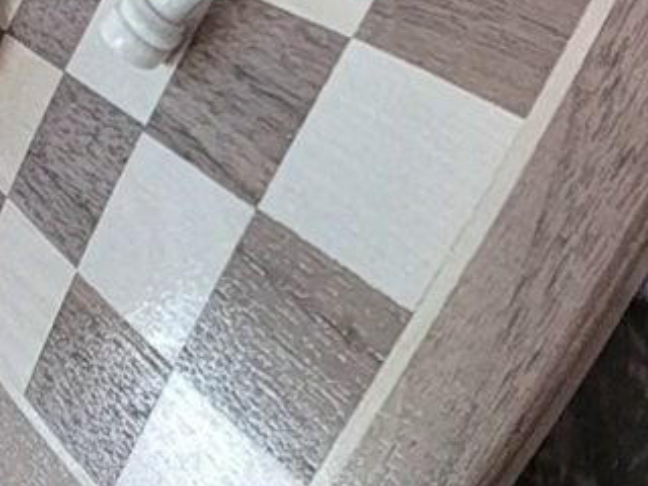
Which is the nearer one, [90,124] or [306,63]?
[306,63]

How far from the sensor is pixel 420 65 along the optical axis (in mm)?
96

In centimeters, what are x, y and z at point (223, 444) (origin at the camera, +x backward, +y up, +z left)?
(-10.4, -3.1, 1.6)

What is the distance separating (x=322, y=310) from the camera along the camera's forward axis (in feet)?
0.321

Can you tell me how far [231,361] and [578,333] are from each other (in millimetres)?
52

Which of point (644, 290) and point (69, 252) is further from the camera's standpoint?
point (69, 252)

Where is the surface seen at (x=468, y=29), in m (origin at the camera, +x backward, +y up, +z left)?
(-0.093, 0.030, -0.020)

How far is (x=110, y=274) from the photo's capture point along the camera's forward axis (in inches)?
4.80

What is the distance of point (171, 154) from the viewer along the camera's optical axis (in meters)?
0.118

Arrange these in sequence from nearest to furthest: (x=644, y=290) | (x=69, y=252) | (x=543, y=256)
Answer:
1. (x=543, y=256)
2. (x=644, y=290)
3. (x=69, y=252)

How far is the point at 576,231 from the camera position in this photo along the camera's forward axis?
0.081m

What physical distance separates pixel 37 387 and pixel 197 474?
0.150ft

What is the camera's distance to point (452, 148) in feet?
0.300

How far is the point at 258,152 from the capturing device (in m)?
0.108

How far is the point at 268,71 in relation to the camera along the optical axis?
0.359 feet

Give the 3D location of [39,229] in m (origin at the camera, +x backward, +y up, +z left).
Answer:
(-0.136, 0.003, 0.059)

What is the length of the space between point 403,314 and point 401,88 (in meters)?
0.032

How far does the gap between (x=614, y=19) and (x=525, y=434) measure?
0.179 feet

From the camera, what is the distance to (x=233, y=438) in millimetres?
103

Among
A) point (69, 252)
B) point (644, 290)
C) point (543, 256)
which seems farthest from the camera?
point (69, 252)

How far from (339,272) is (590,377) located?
46mm

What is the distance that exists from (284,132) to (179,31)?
3.2 cm

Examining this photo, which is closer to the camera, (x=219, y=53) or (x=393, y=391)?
(x=393, y=391)
